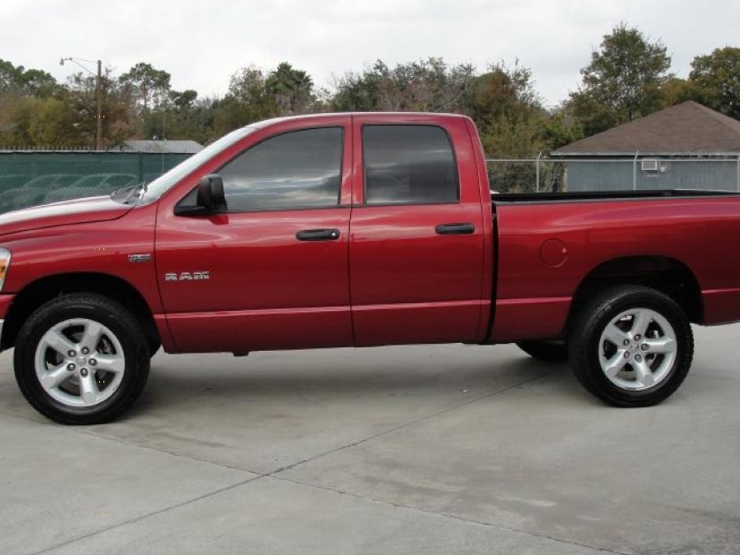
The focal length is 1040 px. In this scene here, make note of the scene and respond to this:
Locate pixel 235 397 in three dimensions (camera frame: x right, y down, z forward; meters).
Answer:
(-0.95, 0.85, 7.37)

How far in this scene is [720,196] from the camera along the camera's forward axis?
7.10m

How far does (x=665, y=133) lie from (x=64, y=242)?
41422mm

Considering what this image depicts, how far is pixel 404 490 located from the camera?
17.3 ft

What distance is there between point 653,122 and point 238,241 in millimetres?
42520

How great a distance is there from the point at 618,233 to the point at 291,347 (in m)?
2.27

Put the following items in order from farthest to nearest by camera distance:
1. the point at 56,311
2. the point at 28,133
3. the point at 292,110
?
the point at 28,133, the point at 292,110, the point at 56,311

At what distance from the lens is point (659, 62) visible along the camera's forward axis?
62.9 m

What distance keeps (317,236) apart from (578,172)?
30.7 meters

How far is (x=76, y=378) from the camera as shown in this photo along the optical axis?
21.5 feet

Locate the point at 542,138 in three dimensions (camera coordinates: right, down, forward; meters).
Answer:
(7.02, -5.67, 42.25)

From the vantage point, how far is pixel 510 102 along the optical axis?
46754 mm

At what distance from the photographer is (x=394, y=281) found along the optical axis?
6.62m

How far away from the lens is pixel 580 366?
6.83 m

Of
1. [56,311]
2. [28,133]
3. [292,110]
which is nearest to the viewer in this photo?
[56,311]

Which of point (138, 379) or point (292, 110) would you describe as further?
point (292, 110)

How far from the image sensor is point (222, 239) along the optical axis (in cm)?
647

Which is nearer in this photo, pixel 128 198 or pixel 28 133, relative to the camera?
pixel 128 198

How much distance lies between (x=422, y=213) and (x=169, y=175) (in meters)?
1.78

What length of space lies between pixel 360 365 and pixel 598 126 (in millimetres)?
56392

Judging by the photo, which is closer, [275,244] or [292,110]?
[275,244]

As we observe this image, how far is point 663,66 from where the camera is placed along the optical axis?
63.3 m

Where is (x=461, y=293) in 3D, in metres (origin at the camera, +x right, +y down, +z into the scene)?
(0.59, 0.11, 6.71)
